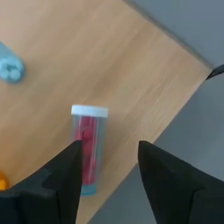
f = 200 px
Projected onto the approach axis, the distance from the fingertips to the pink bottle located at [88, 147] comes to 2.9 cm.
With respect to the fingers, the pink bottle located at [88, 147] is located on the left.
